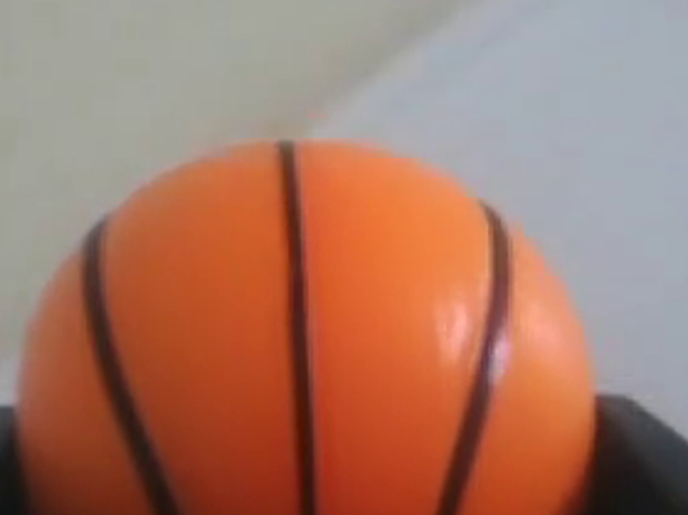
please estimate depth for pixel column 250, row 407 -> It's about 10.0 centimeters away.
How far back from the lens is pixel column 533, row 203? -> Somewhere near 29.9 centimeters.
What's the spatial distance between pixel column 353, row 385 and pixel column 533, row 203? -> approx 20.5 centimeters
